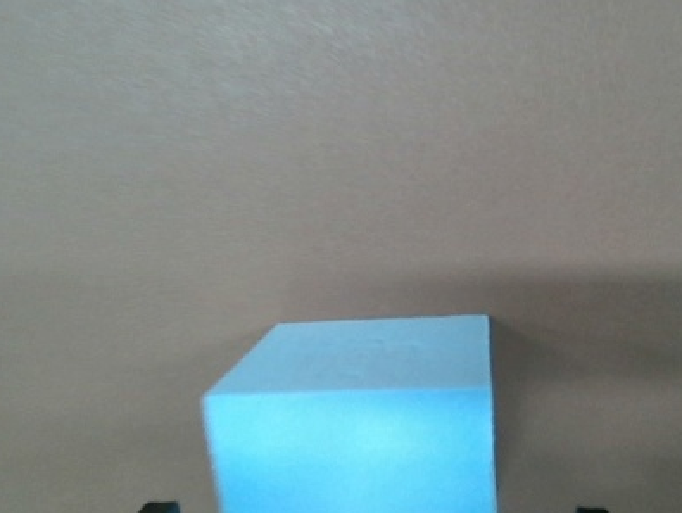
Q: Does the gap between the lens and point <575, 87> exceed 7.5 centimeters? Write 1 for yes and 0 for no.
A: 1
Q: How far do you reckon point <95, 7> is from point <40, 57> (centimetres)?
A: About 2.2 centimeters.
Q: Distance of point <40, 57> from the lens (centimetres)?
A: Looks like 20.1 centimeters.
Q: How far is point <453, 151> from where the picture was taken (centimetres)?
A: Somewhere near 18.3 centimeters.
